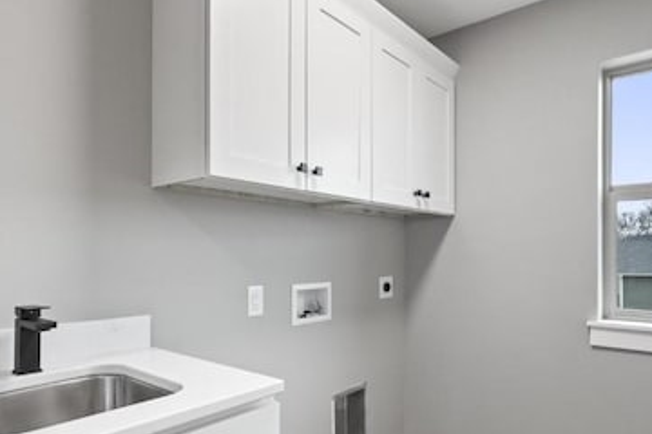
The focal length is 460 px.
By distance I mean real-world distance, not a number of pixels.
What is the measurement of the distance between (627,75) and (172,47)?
213 cm

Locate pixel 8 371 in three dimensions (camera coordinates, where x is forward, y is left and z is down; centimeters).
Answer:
(131, 87, 43)

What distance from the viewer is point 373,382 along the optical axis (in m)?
2.56

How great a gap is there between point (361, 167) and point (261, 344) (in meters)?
0.88

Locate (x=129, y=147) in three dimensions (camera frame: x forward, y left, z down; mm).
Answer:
(1666, 660, -228)

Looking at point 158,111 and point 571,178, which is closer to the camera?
point 158,111

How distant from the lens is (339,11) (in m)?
1.97

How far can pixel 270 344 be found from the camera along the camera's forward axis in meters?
2.03

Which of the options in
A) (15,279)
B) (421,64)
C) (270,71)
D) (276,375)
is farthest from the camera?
(421,64)

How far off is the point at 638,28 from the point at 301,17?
1603 mm

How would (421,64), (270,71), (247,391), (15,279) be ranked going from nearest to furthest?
(247,391) → (15,279) → (270,71) → (421,64)

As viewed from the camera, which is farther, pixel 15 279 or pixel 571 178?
pixel 571 178

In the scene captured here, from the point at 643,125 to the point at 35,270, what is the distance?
8.59ft

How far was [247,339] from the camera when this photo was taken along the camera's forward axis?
1.94 metres

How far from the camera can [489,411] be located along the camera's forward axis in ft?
7.96

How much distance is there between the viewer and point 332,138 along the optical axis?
191cm

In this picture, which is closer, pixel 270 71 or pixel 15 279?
pixel 15 279

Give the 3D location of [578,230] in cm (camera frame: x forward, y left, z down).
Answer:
(222, -127, 7)

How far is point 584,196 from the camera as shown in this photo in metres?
2.21

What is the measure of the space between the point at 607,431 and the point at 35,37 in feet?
9.08

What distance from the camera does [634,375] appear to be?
78.5 inches

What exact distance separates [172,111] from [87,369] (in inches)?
33.8

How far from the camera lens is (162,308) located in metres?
1.69
